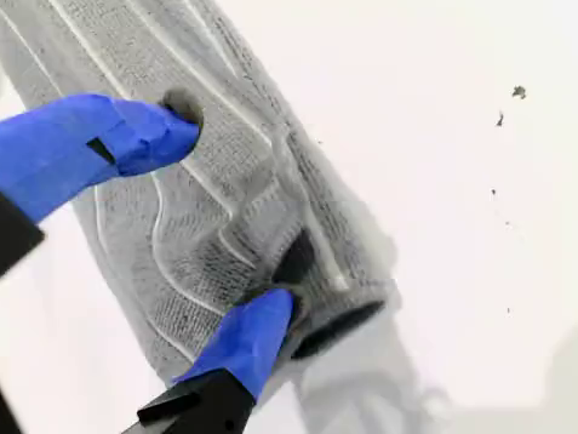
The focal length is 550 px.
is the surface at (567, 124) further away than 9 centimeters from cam Yes.
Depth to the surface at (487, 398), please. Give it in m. Around 0.168 meters.
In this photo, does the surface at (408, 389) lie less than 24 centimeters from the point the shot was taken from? Yes.
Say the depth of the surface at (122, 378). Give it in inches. Around 9.9 inches.
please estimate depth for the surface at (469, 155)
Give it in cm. Around 16.8 centimeters.
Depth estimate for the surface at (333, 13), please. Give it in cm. Around 19.3 centimeters.
